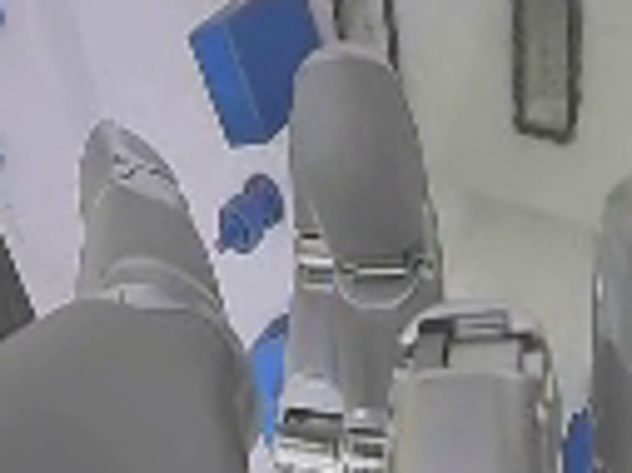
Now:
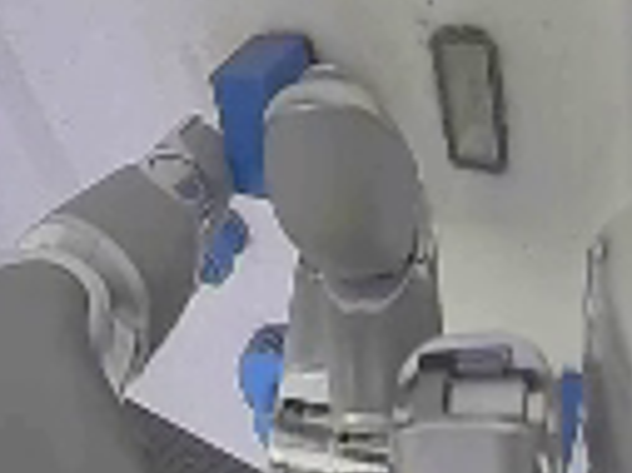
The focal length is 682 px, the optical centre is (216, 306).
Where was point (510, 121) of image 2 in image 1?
[583, 87]
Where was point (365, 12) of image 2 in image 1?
out of view
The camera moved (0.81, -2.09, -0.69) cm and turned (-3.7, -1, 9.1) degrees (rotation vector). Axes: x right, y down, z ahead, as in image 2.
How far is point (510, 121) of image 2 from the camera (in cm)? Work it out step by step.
Same point in image 1: (583, 87)
Lens distortion: too large to triangulate
Depth by eye: about 10.8 cm
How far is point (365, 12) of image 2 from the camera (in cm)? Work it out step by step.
Same point in image 1: out of view, so can't triangulate
Depth by eye: about 11.2 cm
